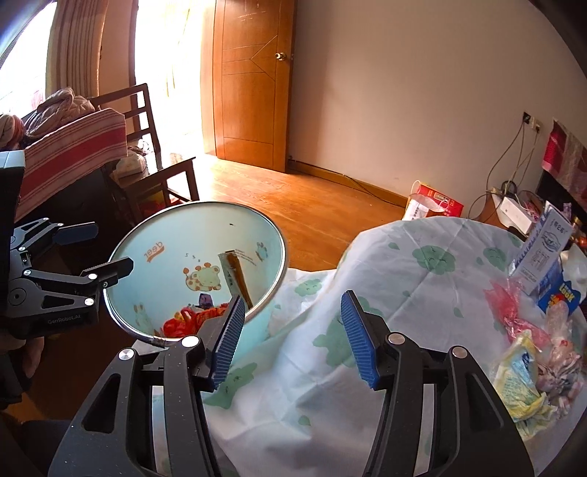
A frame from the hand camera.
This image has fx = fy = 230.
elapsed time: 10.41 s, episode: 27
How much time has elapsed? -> The elapsed time is 10.41 s.
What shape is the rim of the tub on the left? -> Round
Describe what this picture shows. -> A black gripper reaches over a table with a patterned cloth, where a tub with a few items inside stands near some packages, with a wooden chair and an open door in the background.
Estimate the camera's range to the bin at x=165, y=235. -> About 301 mm.
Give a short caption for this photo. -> Gripper over a cluttered table indoors
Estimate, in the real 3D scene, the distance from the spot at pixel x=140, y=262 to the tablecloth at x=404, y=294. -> ~324 mm
